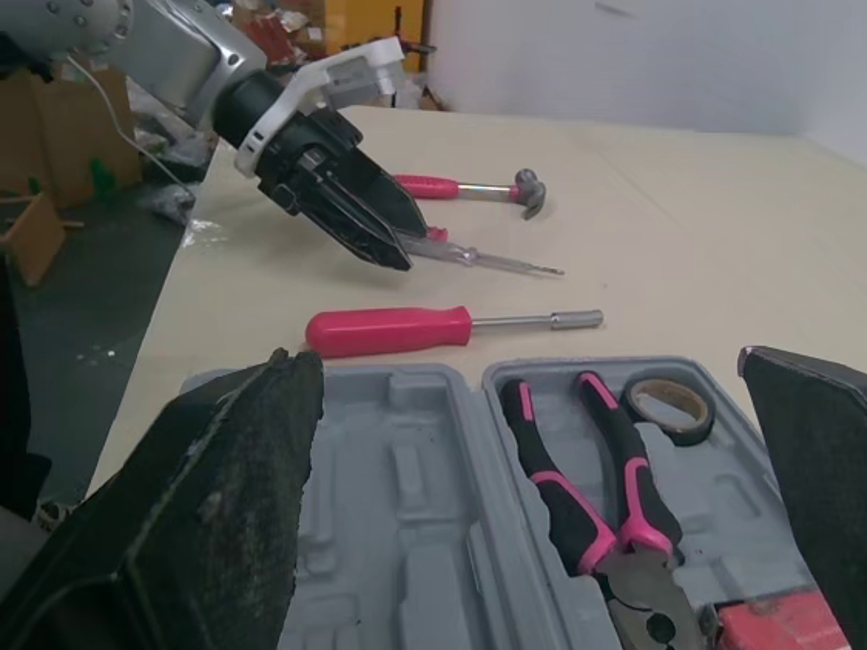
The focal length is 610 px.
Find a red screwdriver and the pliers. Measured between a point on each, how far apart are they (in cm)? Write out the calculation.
Red screwdriver: pixel (386, 329), depth ≈ 31.0 cm
Pliers: pixel (653, 618), depth ≈ 19.6 cm
Offset in the image plane ≈ 14.0 cm
Depth offset = 31.0 − 19.6 = 11.4 cm
Distance = √(offset in the image plane² + depth offset²) = √(14.0² + 11.4²) = 18.1 cm
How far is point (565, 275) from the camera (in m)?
0.416
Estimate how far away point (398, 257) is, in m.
0.354
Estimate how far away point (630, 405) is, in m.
0.287
